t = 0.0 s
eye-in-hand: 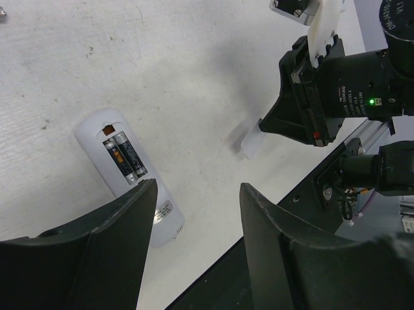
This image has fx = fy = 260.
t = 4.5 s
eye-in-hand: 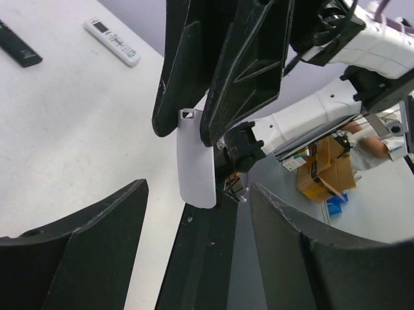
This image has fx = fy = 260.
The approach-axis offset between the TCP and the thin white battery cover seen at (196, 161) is 1 cm.
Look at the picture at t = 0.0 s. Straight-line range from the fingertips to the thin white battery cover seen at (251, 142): 19 cm.
